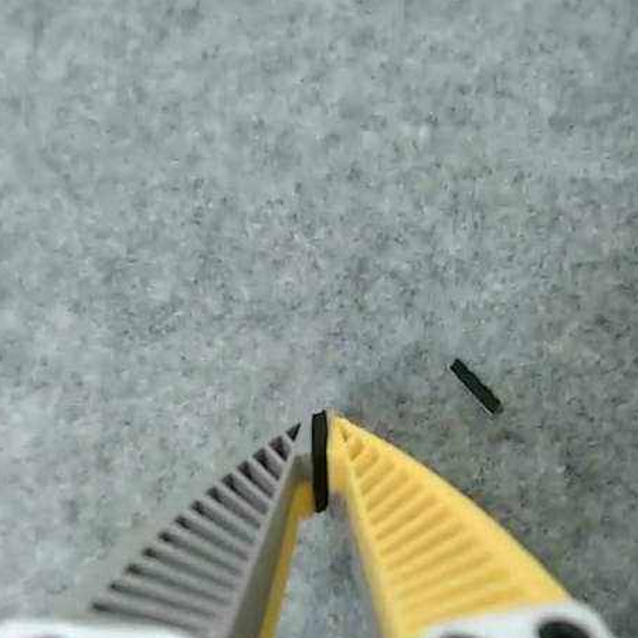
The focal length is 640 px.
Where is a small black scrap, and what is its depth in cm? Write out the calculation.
Location: (475, 386)
Edges: (453, 361), (500, 411)
Size in pixels = sqrt((500 - 453)^2 + (411 - 361)^2) = 69 px
Real size: about 1.4 cm
Depth = focal length * real size / size in pixels = 640 * 1.4 / 69 = 13.0 cm
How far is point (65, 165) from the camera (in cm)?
14.1
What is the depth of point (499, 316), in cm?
13.3
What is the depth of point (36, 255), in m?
0.140
